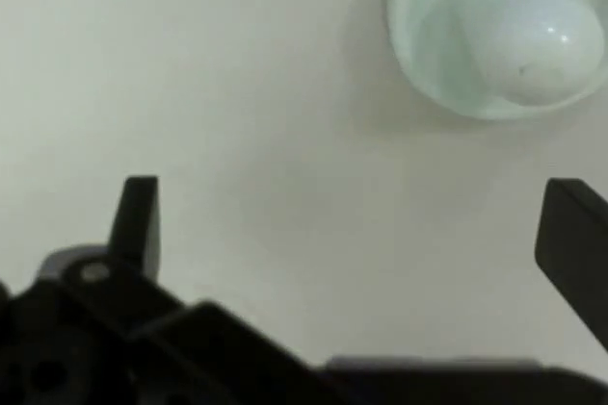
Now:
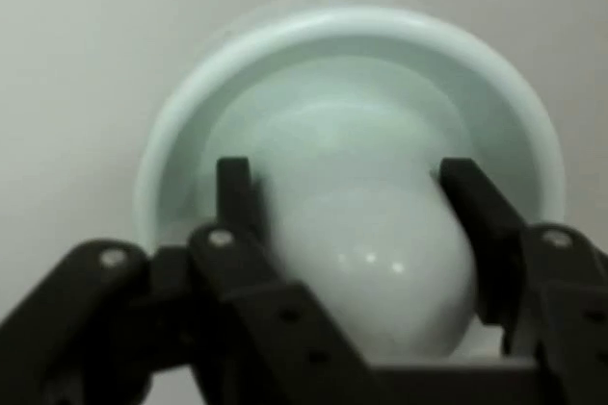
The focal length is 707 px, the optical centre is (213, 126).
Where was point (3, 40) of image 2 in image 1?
out of view
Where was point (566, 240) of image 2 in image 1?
on the gripper
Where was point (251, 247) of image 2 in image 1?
on the gripper
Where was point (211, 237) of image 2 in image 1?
on the gripper
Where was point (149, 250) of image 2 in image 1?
on the gripper
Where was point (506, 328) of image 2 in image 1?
on the gripper
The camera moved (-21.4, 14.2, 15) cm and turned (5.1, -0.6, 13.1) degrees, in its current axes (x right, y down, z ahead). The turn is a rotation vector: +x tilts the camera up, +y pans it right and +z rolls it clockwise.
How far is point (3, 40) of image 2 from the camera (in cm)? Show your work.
In image 1: out of view, so can't triangulate
Estimated depth ≈ 24.1 cm
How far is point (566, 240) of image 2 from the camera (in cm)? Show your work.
In image 1: it moves with the camera, so can't triangulate
Estimated depth ≈ 12.5 cm
